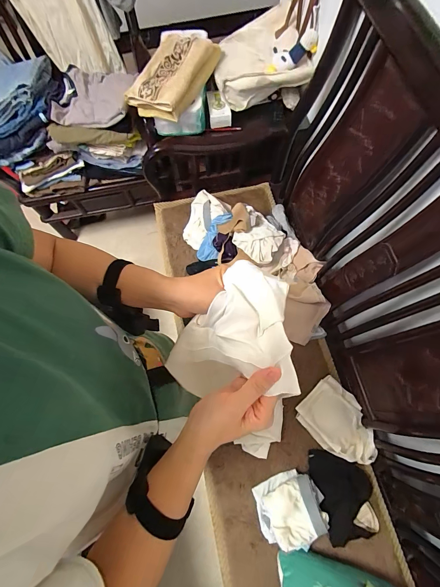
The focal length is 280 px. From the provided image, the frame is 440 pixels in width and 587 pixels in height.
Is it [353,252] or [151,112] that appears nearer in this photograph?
[353,252]

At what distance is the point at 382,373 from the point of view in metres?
0.75

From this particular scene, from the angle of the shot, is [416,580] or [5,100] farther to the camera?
[5,100]

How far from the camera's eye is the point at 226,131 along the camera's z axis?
1.05 meters

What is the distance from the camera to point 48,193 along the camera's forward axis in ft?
4.08

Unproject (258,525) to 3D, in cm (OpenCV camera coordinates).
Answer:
(11.2, 67.3, 81.1)

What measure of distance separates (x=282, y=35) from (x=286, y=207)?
589mm

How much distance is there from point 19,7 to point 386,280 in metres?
1.65

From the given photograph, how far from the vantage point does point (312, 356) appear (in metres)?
0.97

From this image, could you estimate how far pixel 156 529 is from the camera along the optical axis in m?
0.29

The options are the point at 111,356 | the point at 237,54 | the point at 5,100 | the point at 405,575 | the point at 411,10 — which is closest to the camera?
the point at 111,356

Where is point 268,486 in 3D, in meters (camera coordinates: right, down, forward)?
(0.144, 0.570, 0.825)

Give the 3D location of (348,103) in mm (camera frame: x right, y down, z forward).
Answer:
(353, -521, 767)

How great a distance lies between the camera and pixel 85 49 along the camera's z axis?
3.912ft

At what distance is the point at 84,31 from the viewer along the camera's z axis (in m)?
1.15

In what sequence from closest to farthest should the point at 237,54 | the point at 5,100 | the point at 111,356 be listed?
1. the point at 111,356
2. the point at 5,100
3. the point at 237,54

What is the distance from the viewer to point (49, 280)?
0.968 ft

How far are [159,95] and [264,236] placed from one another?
563 mm

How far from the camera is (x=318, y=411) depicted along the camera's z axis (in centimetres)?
86.9

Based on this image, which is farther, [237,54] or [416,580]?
[237,54]

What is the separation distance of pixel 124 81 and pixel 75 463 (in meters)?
1.29

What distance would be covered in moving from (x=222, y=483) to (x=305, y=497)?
23.9 cm

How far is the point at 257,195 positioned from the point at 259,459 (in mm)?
981
